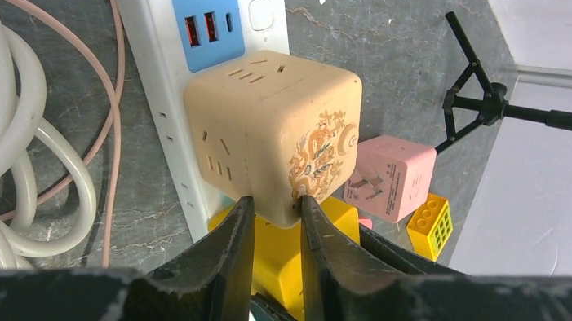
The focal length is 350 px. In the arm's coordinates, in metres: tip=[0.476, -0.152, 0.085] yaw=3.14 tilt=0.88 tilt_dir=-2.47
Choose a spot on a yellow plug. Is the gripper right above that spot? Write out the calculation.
Yellow plug: pixel (277, 272)
Where the gripper would land: (275, 203)
Offset right in the image ≈ -0.005 m
Offset up in the image ≈ -0.029 m
Image right, in the arm's axes = (cos(yaw), sin(yaw)) = (cos(3.14), sin(3.14)) = (-1.000, 0.002)
Image up, in the arm's axes = (-sin(yaw), cos(yaw)) = (-0.002, -1.000)
Move = offset right × image right + offset up × image up = -0.005 × (-1.000, 0.002) + (-0.029) × (-0.002, -1.000) = (0.005, 0.029) m
New position = tip + move = (0.476, -0.152) + (0.005, 0.029) = (0.481, -0.123) m
Distance to move = √(0.005² + 0.029²) = 0.029 m
Lined up (within 0.02 m)? 0.029 ≥ 0.02, so no
